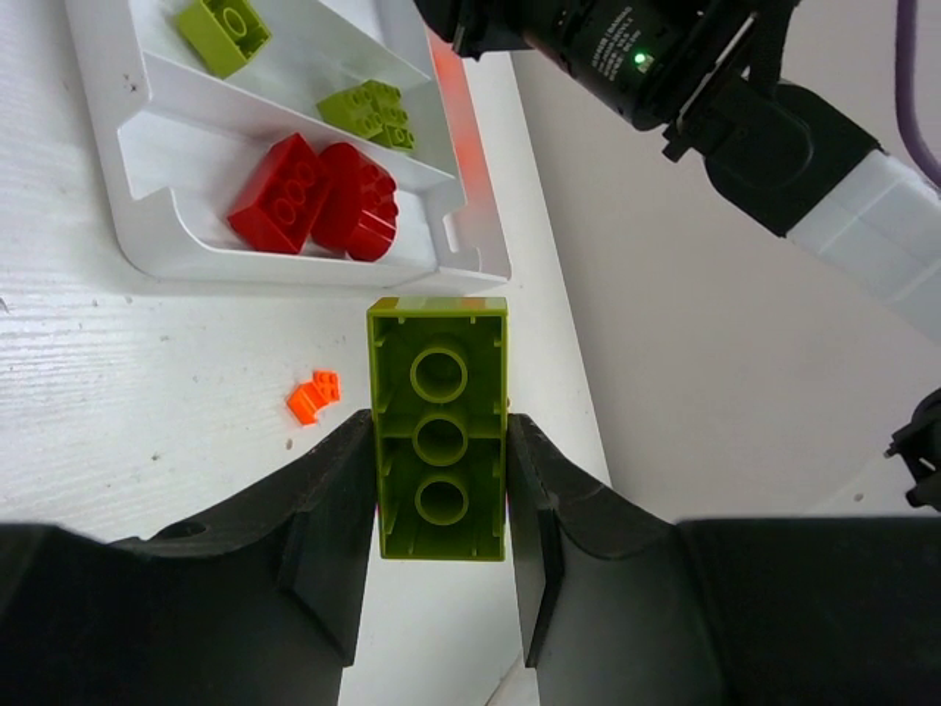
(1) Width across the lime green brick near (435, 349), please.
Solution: Approximately 1.2 in
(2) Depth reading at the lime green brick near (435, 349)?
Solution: Approximately 5.0 in
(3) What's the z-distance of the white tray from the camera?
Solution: Approximately 10.3 in
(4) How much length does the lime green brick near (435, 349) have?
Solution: Approximately 2.5 in
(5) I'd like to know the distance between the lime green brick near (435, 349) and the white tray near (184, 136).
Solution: Approximately 8.2 in
